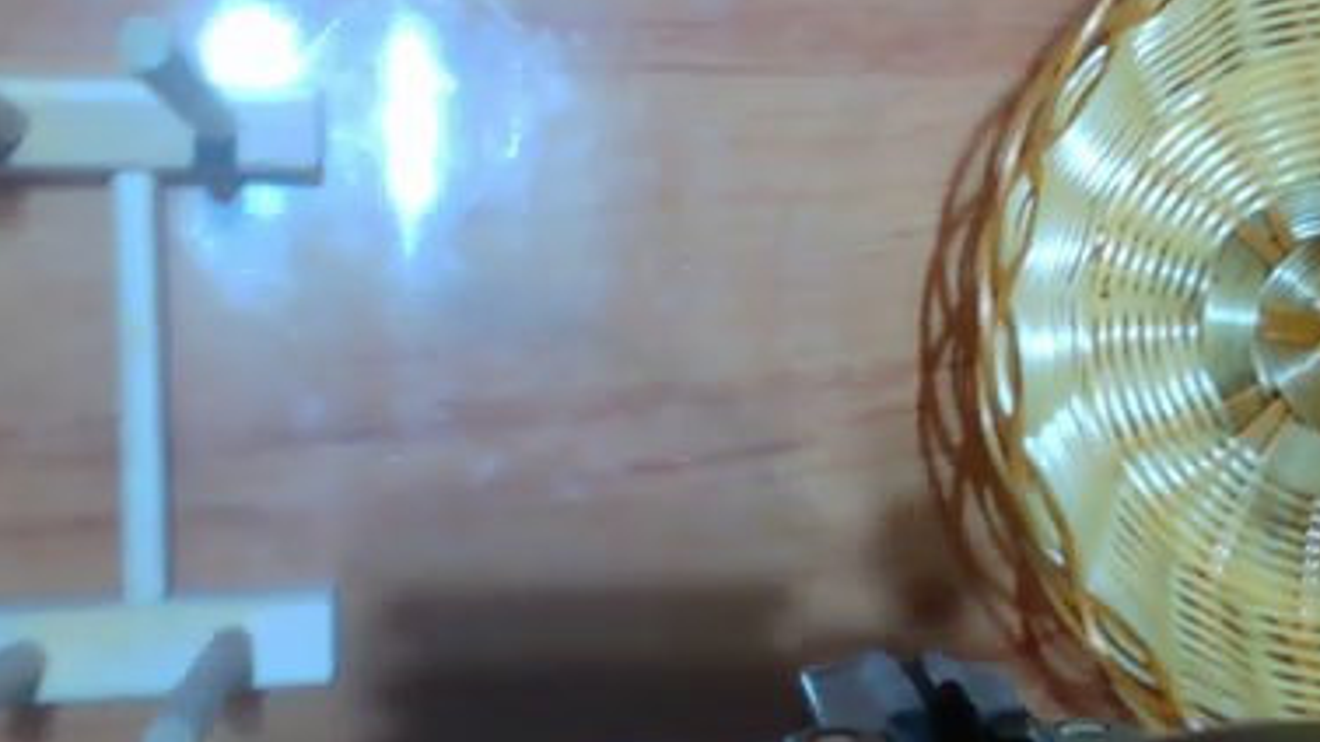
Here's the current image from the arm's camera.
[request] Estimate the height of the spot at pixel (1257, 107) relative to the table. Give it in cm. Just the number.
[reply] 1.6
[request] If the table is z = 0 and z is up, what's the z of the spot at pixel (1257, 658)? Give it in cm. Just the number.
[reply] 1.8
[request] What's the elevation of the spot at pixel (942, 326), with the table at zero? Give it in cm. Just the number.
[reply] 0.0
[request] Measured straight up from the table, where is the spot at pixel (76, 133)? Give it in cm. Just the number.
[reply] 1.7
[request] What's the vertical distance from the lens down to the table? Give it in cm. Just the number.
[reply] 36.6
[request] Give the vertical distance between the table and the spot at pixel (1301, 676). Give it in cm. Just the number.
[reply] 1.9
